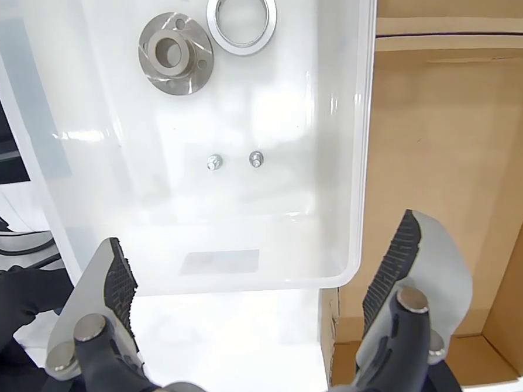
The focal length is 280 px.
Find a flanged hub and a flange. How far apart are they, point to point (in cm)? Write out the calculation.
Flanged hub: pixel (149, 56), depth ≈ 19.6 cm
Flange: pixel (174, 53), depth ≈ 20.1 cm
Gap across the image ≈ 1.7 cm
Depth gap = 20.1 − 19.6 = 0.5 cm
Total distance = √(gap across the image² + depth gap²) = √(1.7² + 0.5²) = 1.8 cm
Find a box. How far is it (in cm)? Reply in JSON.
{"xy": [463, 171], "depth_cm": 25.0}
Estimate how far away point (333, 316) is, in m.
0.26
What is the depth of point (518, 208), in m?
0.26
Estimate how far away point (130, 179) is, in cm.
26.2
